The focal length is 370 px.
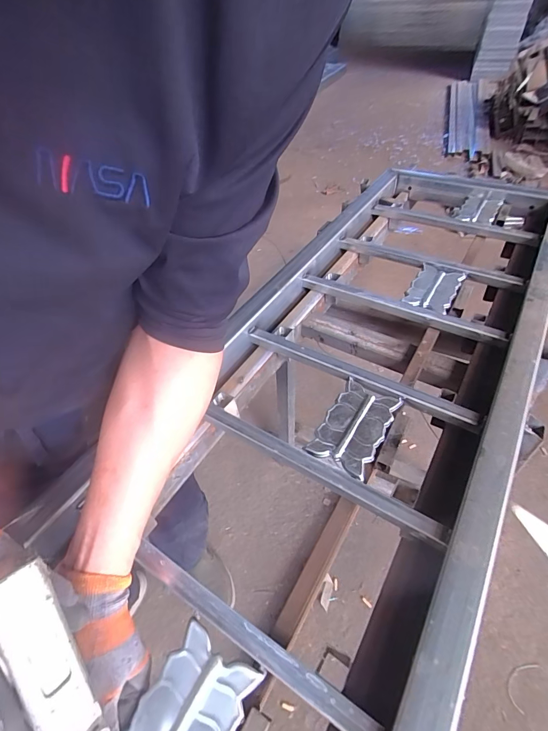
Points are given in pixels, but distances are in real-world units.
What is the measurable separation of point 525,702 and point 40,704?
1267 mm

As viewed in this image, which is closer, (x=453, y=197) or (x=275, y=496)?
(x=453, y=197)

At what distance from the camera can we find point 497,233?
0.855 metres

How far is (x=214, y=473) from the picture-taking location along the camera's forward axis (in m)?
1.358

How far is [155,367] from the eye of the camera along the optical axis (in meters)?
0.342

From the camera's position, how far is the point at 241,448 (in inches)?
57.99

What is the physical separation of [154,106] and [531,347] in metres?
0.541

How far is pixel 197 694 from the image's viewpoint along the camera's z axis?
1.021ft

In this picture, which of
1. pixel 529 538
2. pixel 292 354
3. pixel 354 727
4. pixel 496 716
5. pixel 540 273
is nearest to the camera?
pixel 354 727

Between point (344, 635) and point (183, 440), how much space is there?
98.8cm

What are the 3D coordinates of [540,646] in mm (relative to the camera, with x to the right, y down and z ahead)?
(742, 782, 1025)

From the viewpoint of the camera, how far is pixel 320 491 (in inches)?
52.01

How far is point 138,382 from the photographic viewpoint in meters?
0.345

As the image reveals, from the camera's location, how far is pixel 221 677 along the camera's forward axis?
0.318 m

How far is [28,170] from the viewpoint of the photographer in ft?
0.565

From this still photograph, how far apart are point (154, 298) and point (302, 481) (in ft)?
3.798

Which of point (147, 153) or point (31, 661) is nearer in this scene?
point (147, 153)

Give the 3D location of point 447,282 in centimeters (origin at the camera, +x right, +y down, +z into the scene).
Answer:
(32.9, -15.7, 69.7)

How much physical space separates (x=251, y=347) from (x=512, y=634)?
45.23 inches

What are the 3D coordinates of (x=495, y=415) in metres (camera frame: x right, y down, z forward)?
(0.272, 0.061, 0.453)

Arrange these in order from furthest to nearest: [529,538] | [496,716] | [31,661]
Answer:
[529,538]
[496,716]
[31,661]

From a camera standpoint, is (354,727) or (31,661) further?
(354,727)

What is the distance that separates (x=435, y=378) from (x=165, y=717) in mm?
528
